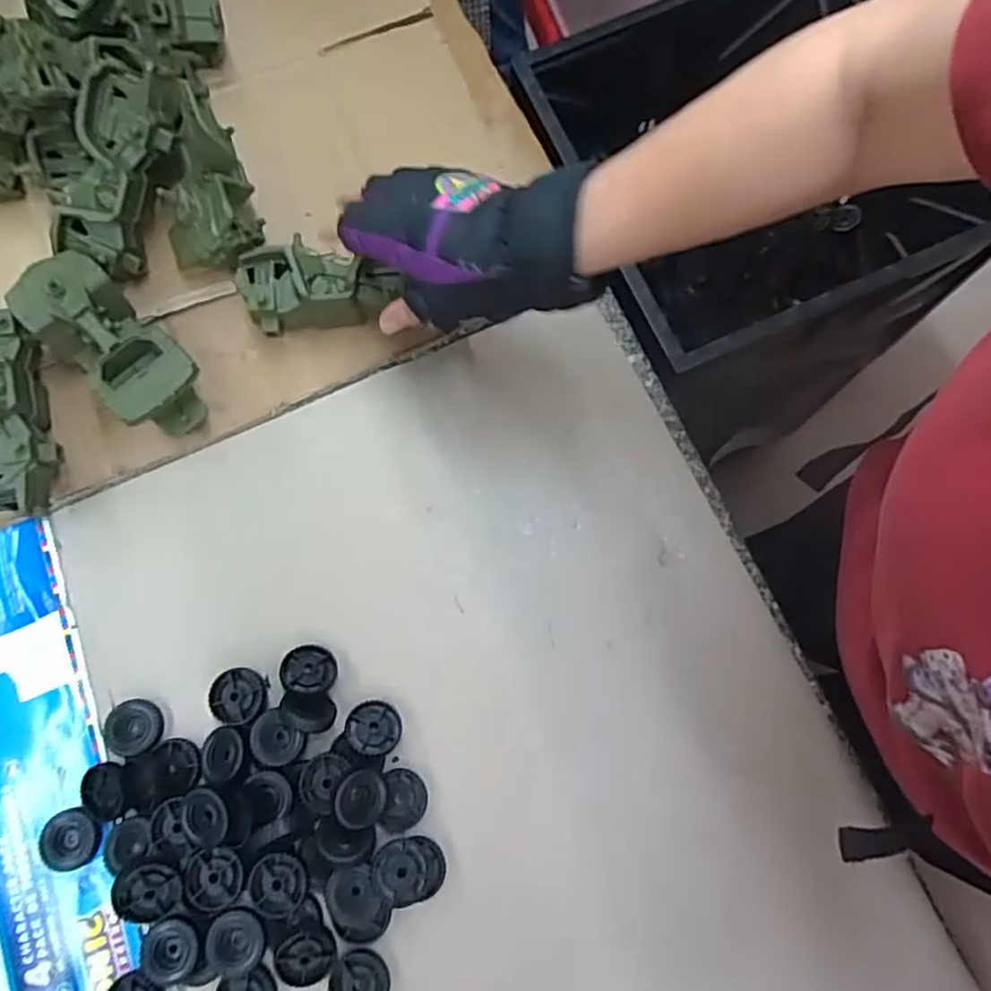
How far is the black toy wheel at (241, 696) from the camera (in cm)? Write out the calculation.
Opposite edges: (207, 696), (268, 696)
True size: about 4.9 cm
Apparent size = 268 - 207 = 61 px
Focal length: about 680 px
Depth = focal length * true size / apparent size = 680 * 4.9 / 61 = 54.6 cm
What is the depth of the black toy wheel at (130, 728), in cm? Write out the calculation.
Opposite edges: (102, 728), (164, 728)
True size: about 5.1 cm
Apparent size = 164 - 102 = 62 px
Depth = focal length * true size / apparent size = 680 * 5.1 / 62 = 55.9 cm
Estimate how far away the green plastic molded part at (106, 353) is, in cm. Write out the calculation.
Opposite edges: (31, 266), (200, 428)
True size: about 20.6 cm
Apparent size = sqrt((200 - 31)^2 + (428 - 266)^2) = 234 px
Depth = focal length * true size / apparent size = 680 * 20.6 / 234 = 59.9 cm
